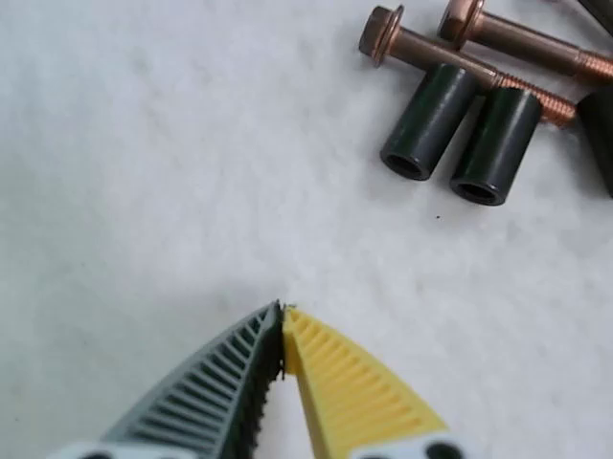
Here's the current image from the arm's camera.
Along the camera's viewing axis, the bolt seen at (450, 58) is 0.142 metres out.
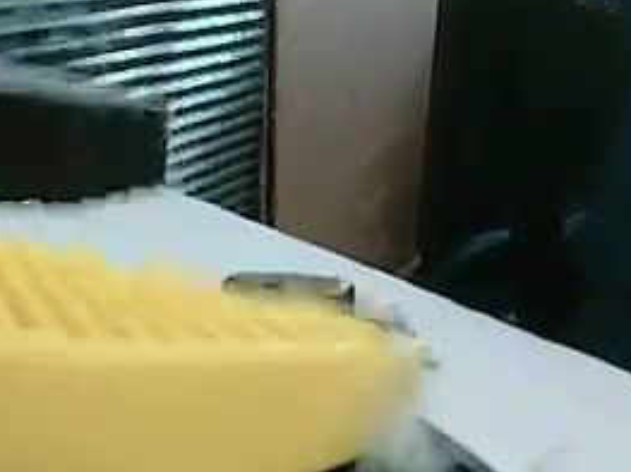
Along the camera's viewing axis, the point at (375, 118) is 1.538 metres out.
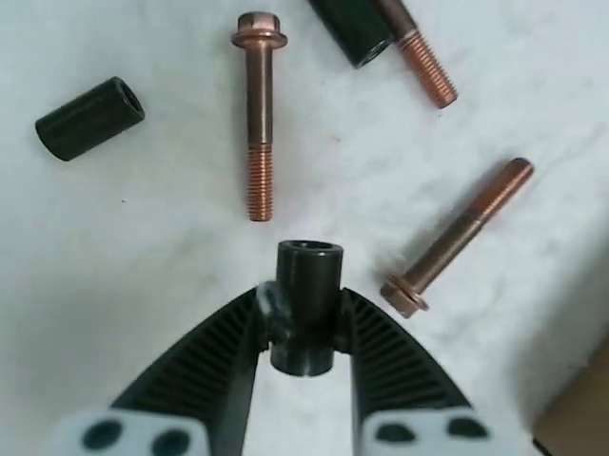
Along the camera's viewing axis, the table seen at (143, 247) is 0.169 metres out.
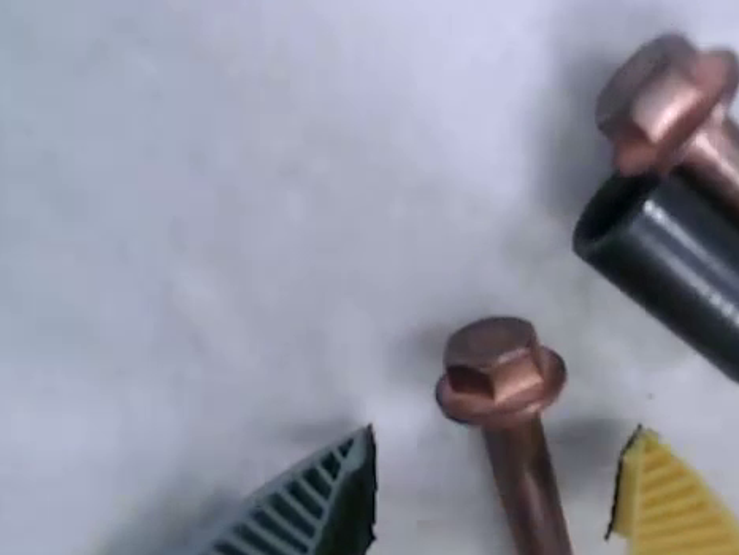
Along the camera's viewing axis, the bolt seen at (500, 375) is 0.107 metres out.
